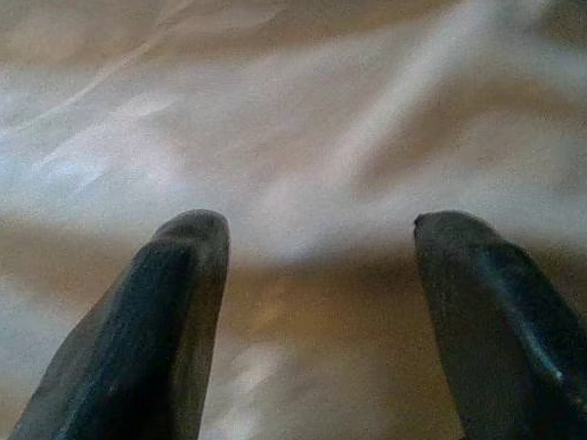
**Question:** checking depth order, point (x=152, y=246) or point (x=317, y=164) nearer the camera?
**Answer:** point (x=152, y=246)

**Question:** whats closer to the camera point (x=176, y=41) or point (x=504, y=319)
**Answer:** point (x=504, y=319)

**Question:** So how far away from us is point (x=26, y=174) in this picture?
**Answer:** 148 mm

**Question:** Estimate the distance from the camera to point (x=120, y=123).
**Answer:** 152 mm

**Question:** If you stretched a string from point (x=504, y=319) straight to point (x=152, y=246), how long would it be?
**Answer:** 53 mm

**Question:** Calculate the distance from point (x=317, y=164) to point (x=120, y=123).
**Answer:** 70 mm

**Question:** Compute the depth of point (x=219, y=128) in camera coordinates.
**Answer:** 145 mm

